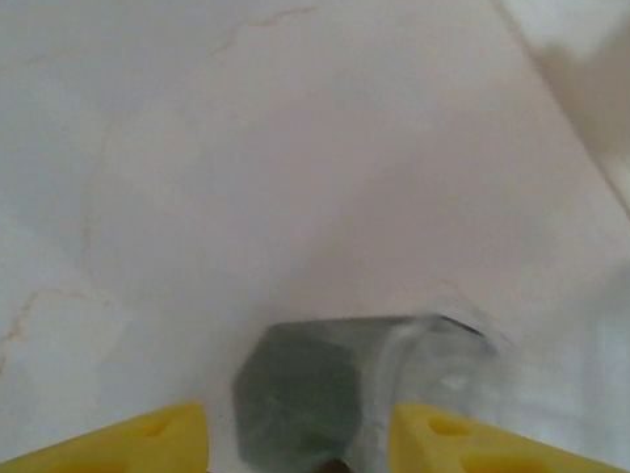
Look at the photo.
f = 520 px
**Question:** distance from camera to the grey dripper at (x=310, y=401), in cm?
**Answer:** Approximately 22.4 cm

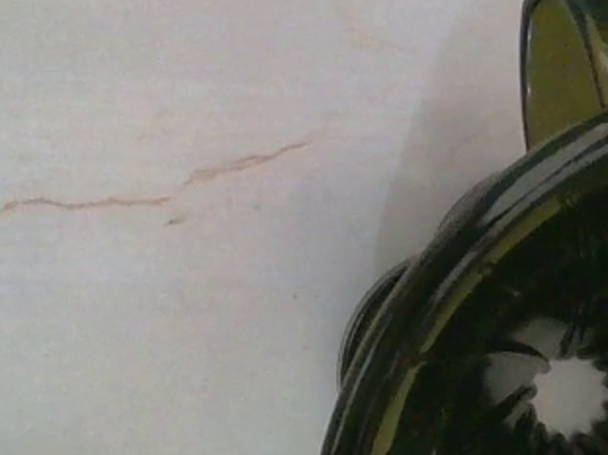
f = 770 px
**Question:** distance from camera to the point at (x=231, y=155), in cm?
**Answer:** Approximately 15.8 cm

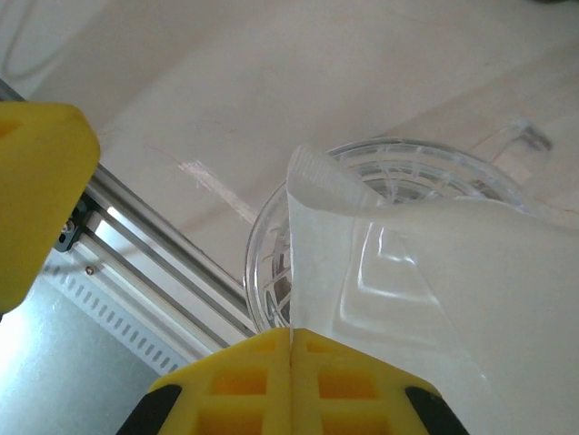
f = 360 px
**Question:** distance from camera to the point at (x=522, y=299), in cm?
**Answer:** Approximately 23.5 cm

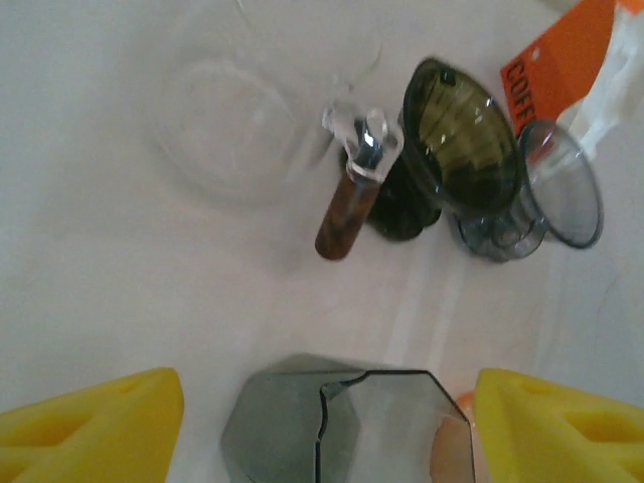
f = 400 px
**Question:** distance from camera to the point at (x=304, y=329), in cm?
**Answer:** Approximately 25.0 cm

